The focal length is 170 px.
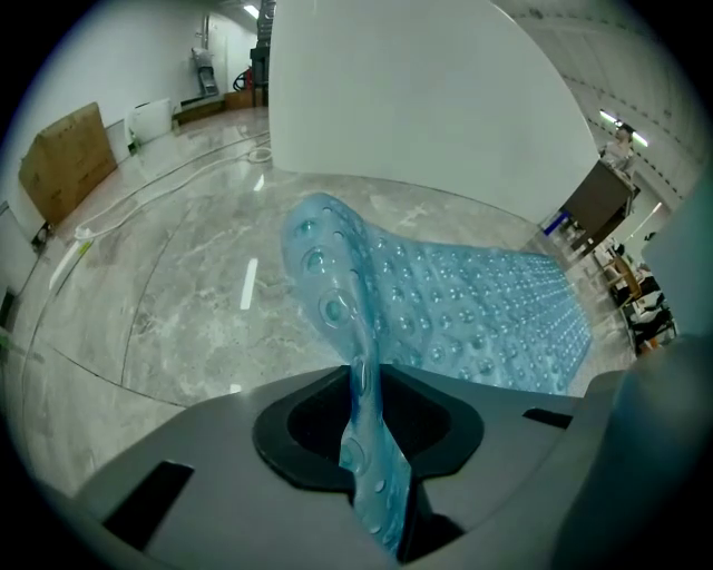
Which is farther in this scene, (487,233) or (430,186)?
(430,186)

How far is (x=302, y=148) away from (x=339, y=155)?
9.4 cm

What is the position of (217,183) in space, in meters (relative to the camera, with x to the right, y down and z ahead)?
(-0.366, -0.262, 0.317)

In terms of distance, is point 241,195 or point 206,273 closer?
point 206,273

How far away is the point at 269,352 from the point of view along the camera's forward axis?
0.170m

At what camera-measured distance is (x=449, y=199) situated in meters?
0.470

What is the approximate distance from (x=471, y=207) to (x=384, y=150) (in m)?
0.350

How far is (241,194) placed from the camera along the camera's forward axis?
0.304m

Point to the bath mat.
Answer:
(480, 312)

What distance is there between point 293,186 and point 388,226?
0.240 meters

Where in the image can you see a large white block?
(413, 100)

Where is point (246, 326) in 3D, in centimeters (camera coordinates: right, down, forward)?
(-13.7, 5.1, 17.8)

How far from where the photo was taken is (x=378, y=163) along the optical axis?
40.1 cm

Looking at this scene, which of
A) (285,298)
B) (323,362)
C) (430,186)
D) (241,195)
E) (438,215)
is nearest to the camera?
(323,362)

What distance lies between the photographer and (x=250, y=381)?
15.0 centimetres

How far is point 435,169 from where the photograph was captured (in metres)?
0.429

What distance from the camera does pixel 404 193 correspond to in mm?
423

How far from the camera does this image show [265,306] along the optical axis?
196mm
